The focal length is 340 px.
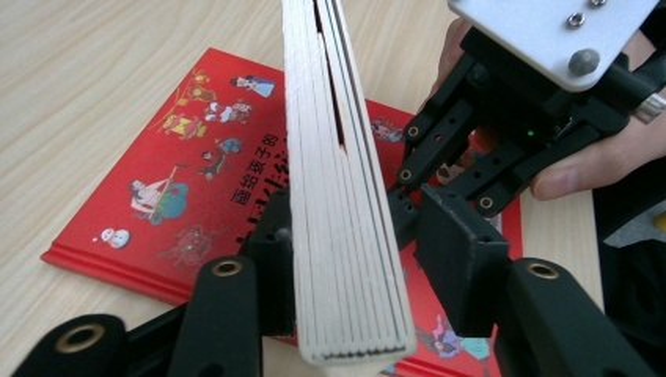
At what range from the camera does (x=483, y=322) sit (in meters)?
0.08

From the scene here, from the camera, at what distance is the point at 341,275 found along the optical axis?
0.288ft

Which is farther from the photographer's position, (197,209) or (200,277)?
(197,209)

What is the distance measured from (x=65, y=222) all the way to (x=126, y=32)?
0.17 meters

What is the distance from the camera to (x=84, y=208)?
0.574ft

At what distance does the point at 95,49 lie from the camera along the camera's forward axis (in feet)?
0.82

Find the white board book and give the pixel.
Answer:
(338, 195)

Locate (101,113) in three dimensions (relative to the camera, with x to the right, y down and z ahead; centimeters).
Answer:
(-15.1, -4.9, 22.1)

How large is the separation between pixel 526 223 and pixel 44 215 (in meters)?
0.29

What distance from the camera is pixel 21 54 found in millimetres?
235

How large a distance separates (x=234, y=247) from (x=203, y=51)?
17.3 centimetres

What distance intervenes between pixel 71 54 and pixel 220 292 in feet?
0.89

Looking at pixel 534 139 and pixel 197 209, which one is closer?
pixel 534 139

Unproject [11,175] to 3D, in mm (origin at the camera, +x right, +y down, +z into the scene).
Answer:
(-179, -8, 189)

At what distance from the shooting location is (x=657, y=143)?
140 mm

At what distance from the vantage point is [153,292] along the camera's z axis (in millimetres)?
161

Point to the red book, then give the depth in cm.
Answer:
[195, 189], 19.2 cm

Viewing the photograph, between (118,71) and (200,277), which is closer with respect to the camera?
(200,277)

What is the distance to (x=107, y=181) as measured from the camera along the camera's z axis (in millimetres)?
185
